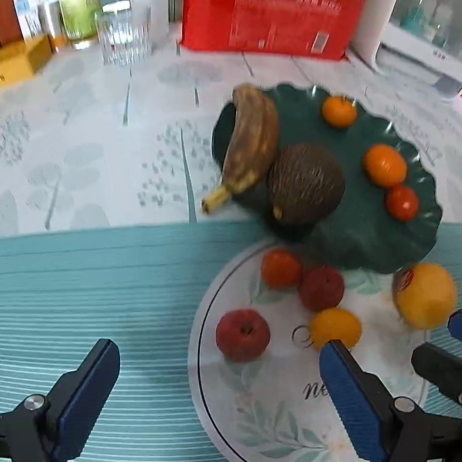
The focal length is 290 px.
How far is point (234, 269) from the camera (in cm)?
21.8
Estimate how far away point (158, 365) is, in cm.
18.5
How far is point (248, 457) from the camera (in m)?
0.163
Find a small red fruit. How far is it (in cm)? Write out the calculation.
Position in the image: (242, 333)
Edges: (215, 335), (270, 335)
Size in the image = 270 − 215 = 55 px
Real size ≈ 3.4 cm
Distance from the camera = focal length × real size ÷ size in the image = 290 × 3.4 ÷ 55 = 17.9 cm
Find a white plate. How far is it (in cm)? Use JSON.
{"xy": [266, 412], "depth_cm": 17.6}
